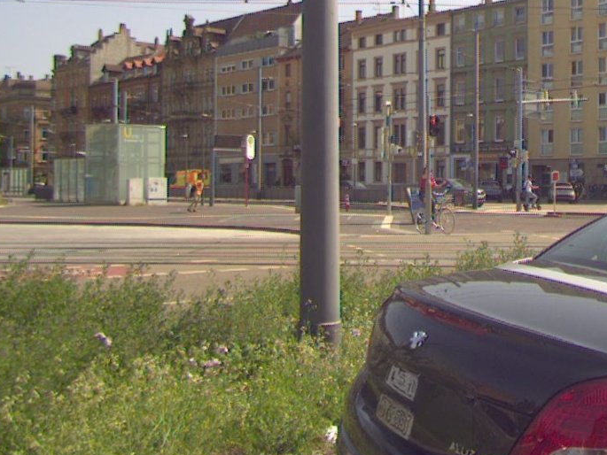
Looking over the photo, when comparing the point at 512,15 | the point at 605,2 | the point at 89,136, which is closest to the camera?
the point at 89,136

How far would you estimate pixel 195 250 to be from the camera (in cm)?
1746

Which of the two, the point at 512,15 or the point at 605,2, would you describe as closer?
the point at 605,2

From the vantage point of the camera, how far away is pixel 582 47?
222ft

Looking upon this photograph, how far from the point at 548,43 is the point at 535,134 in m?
7.54

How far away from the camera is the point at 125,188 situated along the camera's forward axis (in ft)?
158

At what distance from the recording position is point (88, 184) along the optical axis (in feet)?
166

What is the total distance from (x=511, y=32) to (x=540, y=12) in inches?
136

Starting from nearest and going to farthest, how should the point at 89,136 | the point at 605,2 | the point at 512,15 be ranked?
the point at 89,136 → the point at 605,2 → the point at 512,15

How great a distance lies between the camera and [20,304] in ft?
22.0

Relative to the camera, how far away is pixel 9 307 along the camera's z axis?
6.44 metres

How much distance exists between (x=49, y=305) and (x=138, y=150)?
43.5m

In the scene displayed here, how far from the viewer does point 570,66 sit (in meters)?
69.1

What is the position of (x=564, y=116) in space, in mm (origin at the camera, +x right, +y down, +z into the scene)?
(21530, -8778, 69588)

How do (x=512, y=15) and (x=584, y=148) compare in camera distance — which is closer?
(x=584, y=148)

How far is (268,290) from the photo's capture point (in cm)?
783

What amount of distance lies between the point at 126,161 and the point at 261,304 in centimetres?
4212

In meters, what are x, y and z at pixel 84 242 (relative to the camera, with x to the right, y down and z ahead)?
(-4.49, 0.28, 19.47)

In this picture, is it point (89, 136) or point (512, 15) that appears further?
point (512, 15)

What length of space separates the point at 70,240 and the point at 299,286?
14588 millimetres

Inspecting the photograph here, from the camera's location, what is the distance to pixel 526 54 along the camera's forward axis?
72.3m

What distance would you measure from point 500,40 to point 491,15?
8.87ft

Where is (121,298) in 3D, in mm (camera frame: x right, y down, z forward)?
(-1233, 468, 6454)
